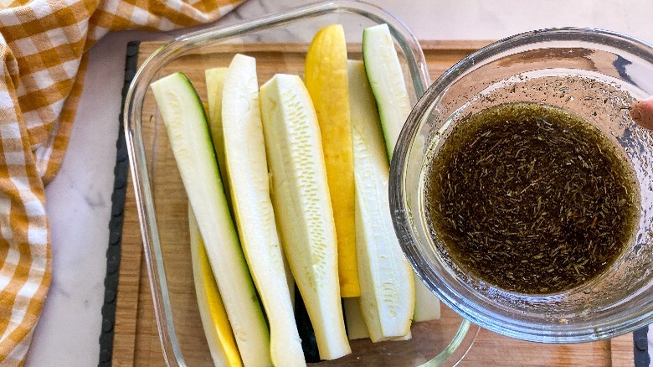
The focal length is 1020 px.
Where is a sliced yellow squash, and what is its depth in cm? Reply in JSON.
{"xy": [303, 205], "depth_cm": 56.9}
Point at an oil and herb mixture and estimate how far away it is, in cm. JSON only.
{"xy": [530, 199], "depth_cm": 54.8}
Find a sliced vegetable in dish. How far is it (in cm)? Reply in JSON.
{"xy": [393, 122], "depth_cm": 57.9}
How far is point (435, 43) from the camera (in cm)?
63.9
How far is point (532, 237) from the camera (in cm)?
54.9
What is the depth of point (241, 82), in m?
0.584
